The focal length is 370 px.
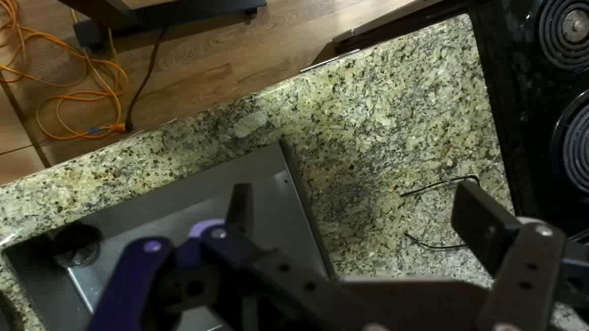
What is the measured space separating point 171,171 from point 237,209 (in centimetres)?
53.3

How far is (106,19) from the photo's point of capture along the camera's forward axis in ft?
3.711

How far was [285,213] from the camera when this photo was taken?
83.7cm

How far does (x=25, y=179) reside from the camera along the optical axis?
58.6cm

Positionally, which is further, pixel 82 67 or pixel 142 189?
pixel 82 67

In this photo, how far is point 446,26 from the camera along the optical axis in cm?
67.1

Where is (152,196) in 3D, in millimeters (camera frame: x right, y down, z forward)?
(-300, 65, 781)

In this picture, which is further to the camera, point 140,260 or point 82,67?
point 82,67

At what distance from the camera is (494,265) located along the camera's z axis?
133 millimetres

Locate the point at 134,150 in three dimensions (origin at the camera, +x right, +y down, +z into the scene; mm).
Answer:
(-265, -24, 611)

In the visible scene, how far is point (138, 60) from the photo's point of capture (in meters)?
1.313

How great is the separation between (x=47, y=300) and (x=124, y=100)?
2.731 ft

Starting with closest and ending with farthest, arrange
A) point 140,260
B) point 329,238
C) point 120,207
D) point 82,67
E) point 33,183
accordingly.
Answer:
1. point 140,260
2. point 33,183
3. point 329,238
4. point 120,207
5. point 82,67

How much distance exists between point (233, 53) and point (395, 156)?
885 mm

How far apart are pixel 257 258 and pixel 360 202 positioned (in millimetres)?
630

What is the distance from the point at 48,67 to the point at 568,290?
1521mm

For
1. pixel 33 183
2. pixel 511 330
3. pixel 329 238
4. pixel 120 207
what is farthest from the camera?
pixel 120 207

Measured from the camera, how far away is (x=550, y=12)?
648 mm

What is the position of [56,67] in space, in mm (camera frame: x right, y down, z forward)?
(-823, -338, 1264)

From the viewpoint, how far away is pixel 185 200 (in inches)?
31.41

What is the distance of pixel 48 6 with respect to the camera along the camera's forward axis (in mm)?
1232

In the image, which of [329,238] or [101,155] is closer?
[101,155]

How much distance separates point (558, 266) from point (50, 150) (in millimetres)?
1536
